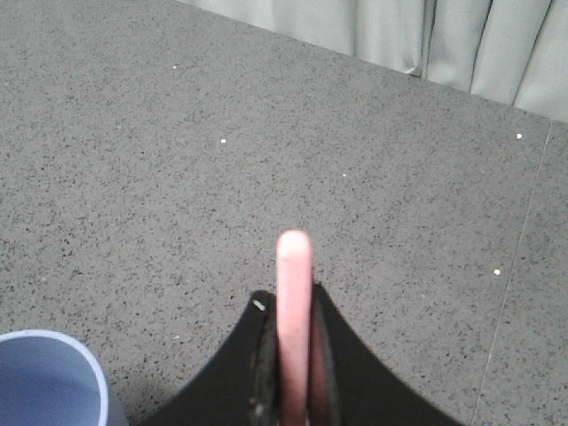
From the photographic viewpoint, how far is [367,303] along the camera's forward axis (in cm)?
32.0

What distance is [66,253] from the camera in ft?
1.113

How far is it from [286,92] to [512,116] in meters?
0.249

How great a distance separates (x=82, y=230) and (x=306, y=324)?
310 mm

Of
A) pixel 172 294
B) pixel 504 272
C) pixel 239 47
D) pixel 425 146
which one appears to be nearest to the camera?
pixel 172 294

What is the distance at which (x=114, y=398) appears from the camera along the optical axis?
0.580 ft

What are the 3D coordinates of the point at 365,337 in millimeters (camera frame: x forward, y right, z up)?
(302, 58, -93)

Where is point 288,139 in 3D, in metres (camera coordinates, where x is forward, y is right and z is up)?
(0.442, 0.008, 0.064)

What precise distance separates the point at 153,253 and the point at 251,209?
8.8 cm

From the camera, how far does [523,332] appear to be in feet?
1.016

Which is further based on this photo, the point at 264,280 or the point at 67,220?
the point at 67,220

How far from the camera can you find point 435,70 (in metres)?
0.515

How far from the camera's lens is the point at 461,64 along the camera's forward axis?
1.616 feet

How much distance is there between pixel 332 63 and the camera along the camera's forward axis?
1.778ft

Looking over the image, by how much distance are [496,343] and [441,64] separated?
12.96 inches

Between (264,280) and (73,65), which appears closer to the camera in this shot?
(264,280)

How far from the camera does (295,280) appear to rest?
9.2 cm

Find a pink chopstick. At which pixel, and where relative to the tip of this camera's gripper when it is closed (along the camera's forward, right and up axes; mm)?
[295, 266], offset (-25, 0, 19)
